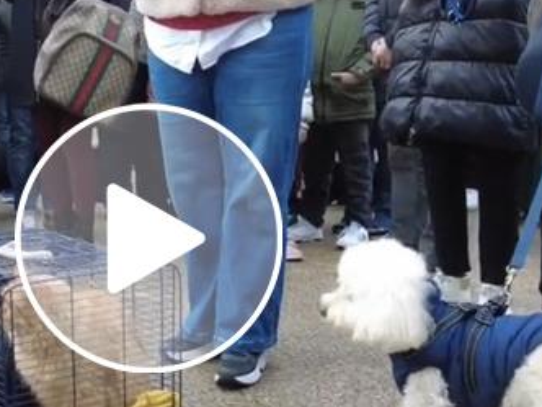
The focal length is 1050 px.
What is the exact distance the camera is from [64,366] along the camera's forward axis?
9.00 ft

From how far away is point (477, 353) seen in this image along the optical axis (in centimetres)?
249

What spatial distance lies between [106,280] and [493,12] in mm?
1502

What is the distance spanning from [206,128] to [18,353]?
1048 mm

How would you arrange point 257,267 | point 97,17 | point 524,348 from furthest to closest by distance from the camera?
point 97,17, point 257,267, point 524,348

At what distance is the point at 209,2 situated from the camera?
10.6 ft

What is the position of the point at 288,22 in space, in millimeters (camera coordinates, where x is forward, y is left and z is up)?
(3394, -51, 575)

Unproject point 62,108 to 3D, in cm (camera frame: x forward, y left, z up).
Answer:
(469, 94, 43)

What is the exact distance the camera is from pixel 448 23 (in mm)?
3385

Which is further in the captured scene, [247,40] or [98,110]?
[98,110]

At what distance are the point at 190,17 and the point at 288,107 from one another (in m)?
0.43

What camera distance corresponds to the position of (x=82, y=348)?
2653mm

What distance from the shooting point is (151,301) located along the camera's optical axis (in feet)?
9.77

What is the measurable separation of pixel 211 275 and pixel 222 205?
0.23 meters

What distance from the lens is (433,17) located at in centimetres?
343

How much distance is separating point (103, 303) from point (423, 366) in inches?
32.4

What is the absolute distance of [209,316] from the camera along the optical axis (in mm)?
3260

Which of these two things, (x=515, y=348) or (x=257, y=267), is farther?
(x=257, y=267)

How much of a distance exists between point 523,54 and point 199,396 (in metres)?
1.45

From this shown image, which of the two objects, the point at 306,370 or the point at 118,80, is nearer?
the point at 306,370

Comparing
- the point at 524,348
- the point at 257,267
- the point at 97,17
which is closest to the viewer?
the point at 524,348

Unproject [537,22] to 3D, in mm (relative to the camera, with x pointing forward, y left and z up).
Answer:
(3093, -744, 508)

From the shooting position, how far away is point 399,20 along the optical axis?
3.75 m
